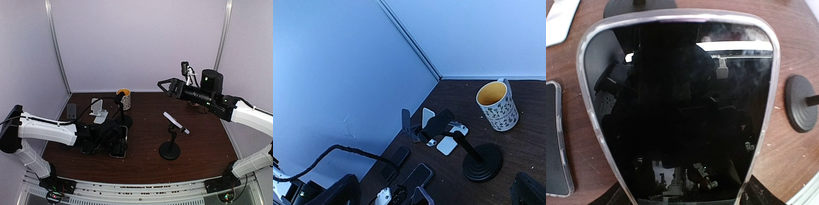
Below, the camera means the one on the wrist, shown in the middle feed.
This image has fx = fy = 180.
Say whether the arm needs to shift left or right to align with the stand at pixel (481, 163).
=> Right
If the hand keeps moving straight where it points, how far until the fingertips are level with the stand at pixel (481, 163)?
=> ~0.256m
